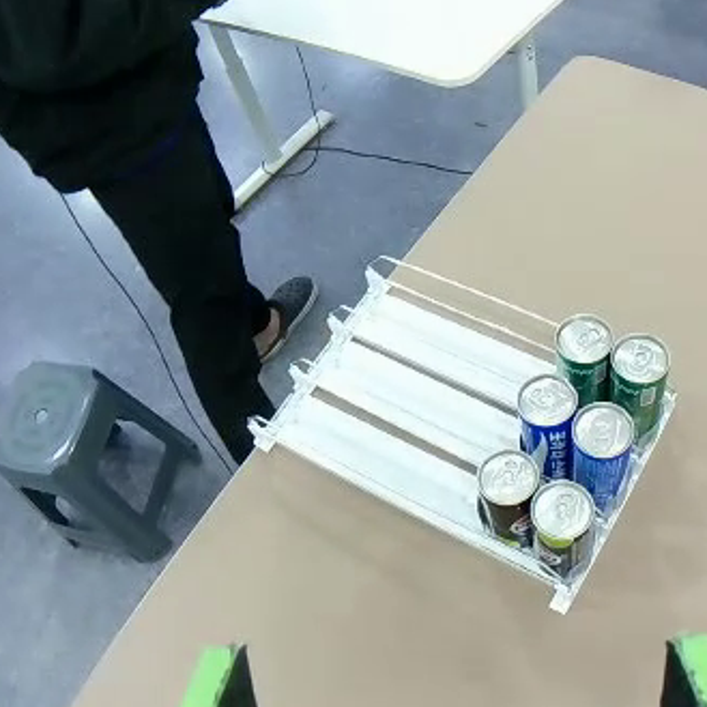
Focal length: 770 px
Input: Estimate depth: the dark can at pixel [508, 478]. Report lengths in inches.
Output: about 25.1 inches
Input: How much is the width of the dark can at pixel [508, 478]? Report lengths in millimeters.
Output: about 44 millimeters
